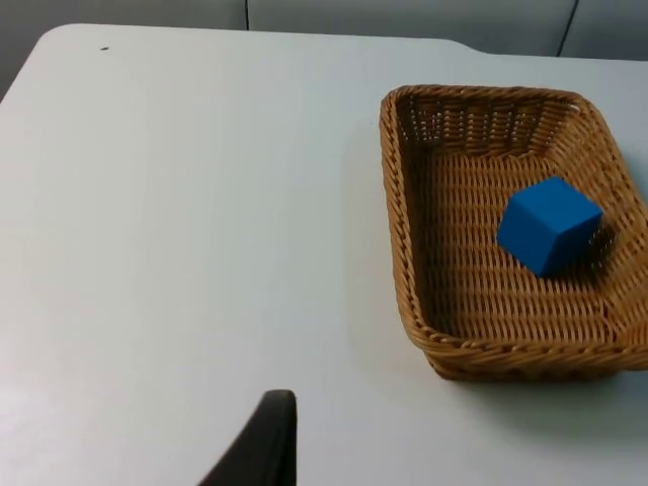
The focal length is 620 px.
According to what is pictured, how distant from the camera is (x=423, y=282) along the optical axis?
50.0 centimetres

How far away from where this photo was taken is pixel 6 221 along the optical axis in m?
0.541

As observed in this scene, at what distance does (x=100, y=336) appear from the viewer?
46.7 cm

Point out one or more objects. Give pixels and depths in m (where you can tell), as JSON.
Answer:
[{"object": "blue cube", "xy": [549, 225], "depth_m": 0.472}, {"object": "white desk", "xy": [183, 224], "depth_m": 0.546}, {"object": "basket", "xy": [476, 335]}]

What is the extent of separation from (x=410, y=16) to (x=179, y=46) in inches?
11.47

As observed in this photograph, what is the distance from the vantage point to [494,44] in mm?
816

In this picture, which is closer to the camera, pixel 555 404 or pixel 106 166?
pixel 555 404

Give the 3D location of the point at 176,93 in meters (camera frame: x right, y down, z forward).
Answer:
(-0.163, -0.173, 0.674)

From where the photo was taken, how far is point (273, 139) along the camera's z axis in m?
0.629

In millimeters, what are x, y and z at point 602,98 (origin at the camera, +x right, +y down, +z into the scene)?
(305, -173, 696)

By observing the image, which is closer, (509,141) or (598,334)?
(598,334)

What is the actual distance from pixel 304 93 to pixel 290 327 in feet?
1.020

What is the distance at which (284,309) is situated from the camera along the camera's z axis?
1.604ft

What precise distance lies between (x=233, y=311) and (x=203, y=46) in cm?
39.4

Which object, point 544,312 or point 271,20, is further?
point 271,20

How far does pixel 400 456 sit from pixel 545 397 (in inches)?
4.58

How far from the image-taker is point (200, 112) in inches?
25.73

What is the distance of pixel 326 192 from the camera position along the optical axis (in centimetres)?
57.9
